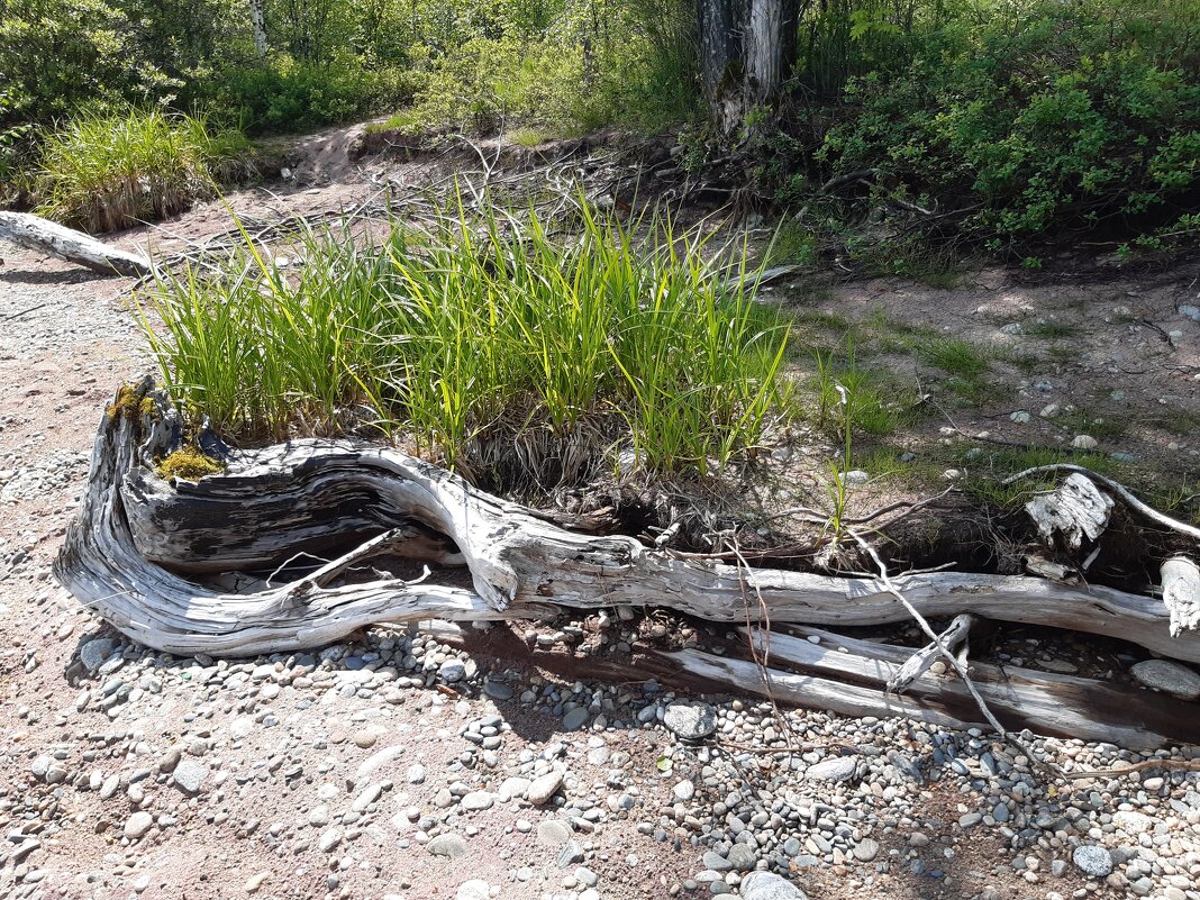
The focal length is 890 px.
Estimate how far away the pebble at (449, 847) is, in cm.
265.0
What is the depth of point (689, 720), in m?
3.092
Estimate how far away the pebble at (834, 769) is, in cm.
289.6
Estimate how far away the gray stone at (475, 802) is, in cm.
279.1
